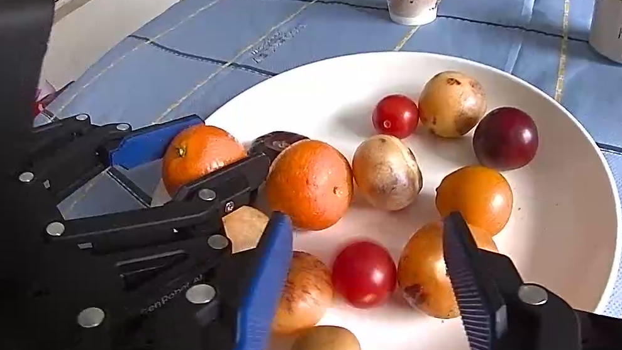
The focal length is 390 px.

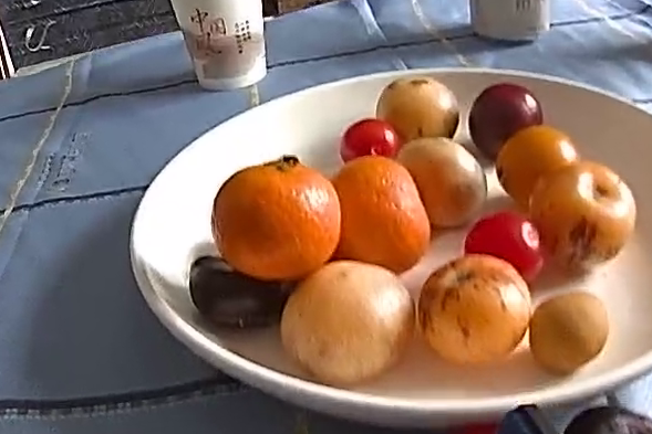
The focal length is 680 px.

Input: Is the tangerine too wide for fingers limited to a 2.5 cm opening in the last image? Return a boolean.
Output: true
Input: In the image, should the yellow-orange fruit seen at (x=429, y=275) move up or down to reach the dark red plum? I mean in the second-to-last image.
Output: up
